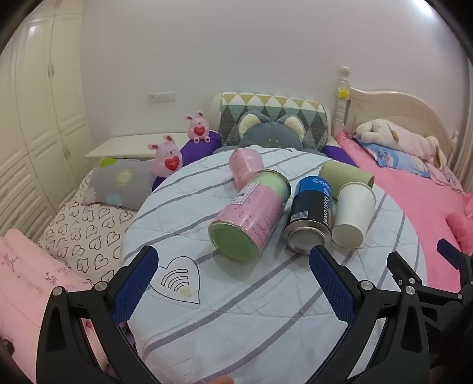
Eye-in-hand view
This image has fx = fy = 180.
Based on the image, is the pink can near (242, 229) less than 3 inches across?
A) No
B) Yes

B

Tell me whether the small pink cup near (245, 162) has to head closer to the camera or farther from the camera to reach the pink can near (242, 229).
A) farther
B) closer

B

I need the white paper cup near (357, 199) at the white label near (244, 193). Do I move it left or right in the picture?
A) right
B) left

B

